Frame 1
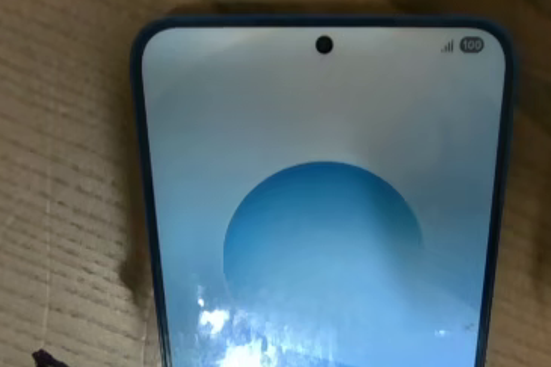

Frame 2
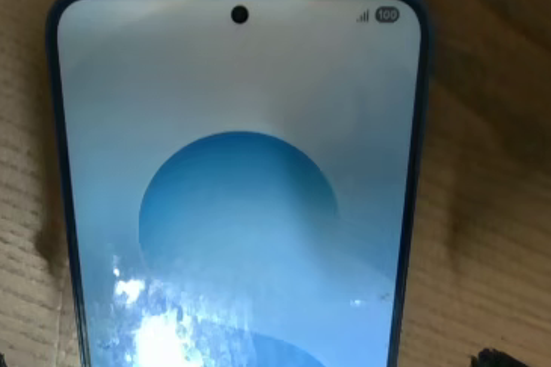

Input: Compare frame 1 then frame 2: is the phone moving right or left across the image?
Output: Left
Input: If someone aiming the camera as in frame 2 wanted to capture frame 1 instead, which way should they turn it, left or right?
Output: Left
